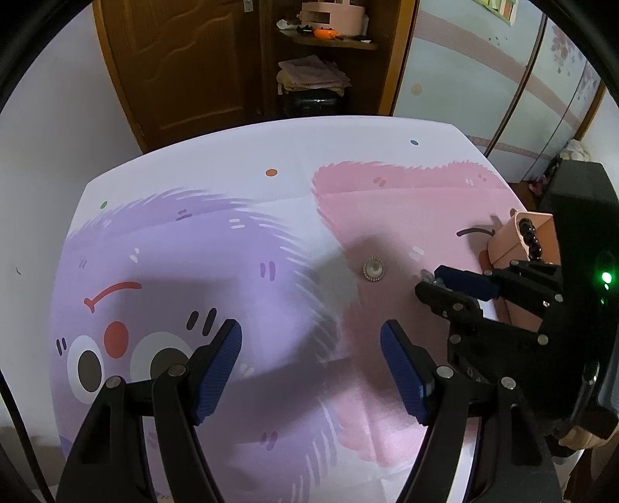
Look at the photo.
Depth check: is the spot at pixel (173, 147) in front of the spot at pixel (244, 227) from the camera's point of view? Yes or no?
No
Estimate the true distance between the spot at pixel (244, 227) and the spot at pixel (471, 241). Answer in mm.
232 millimeters
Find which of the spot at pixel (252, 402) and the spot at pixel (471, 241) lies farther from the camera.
The spot at pixel (471, 241)
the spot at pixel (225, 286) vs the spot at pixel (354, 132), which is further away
The spot at pixel (354, 132)
